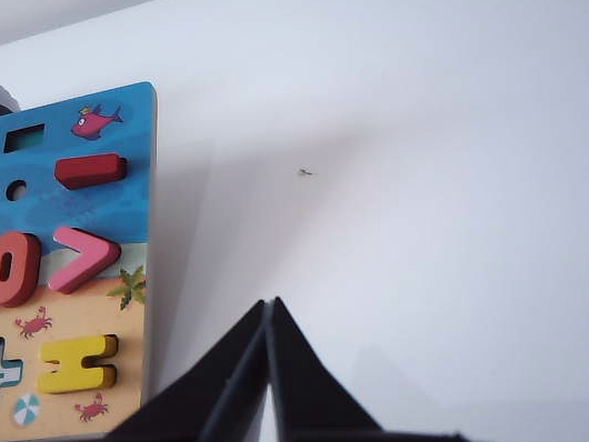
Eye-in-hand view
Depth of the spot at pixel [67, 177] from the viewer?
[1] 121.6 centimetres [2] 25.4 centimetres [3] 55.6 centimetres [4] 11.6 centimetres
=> [2] 25.4 centimetres
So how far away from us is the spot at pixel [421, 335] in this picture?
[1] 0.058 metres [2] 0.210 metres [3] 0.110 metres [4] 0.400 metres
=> [2] 0.210 metres
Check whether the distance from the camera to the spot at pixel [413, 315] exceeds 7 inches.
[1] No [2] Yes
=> [2] Yes
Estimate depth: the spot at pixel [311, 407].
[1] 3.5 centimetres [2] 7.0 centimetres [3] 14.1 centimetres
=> [2] 7.0 centimetres
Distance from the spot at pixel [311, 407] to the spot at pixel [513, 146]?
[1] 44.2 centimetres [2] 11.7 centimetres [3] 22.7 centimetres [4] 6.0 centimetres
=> [3] 22.7 centimetres
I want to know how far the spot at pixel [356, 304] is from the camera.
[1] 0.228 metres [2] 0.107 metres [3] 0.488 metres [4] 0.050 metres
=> [1] 0.228 metres
